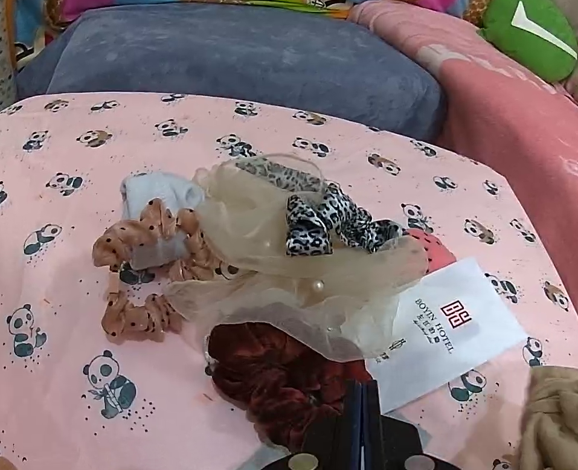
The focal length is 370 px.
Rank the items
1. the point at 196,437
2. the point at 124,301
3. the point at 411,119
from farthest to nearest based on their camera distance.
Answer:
the point at 411,119
the point at 124,301
the point at 196,437

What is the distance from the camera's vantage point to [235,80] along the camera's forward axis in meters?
0.52

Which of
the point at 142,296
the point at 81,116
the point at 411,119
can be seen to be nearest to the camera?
the point at 142,296

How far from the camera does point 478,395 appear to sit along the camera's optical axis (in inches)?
8.06

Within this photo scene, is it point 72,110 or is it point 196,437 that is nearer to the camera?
point 196,437

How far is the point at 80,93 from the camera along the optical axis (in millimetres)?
386

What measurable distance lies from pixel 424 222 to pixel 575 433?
9.19 inches

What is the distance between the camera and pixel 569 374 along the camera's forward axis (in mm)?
130

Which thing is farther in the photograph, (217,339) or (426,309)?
(426,309)

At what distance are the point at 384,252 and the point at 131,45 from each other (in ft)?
1.73

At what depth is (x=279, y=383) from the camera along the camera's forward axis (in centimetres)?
16.0

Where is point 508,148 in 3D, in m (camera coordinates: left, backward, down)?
(-0.355, -0.532, -0.159)

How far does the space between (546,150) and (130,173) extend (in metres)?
0.56

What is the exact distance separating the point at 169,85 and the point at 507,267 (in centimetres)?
47.7

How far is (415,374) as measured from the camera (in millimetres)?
188

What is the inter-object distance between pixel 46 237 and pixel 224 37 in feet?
1.62

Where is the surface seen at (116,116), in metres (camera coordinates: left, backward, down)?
(0.188, -0.355, -0.131)

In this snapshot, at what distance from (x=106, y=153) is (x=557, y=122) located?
0.76 meters

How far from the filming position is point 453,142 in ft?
2.22

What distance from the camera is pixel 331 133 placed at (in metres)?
0.39

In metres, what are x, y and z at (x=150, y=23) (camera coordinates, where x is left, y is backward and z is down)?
(0.274, -0.579, -0.398)

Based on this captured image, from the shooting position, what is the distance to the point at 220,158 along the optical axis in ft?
1.06

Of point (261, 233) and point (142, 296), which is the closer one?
point (261, 233)
